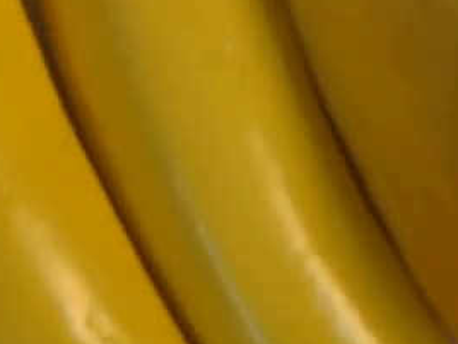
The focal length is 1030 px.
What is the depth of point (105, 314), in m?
0.148
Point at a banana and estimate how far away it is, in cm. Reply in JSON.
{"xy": [202, 120], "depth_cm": 15.0}
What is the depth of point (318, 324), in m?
0.154
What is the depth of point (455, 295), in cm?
15.6
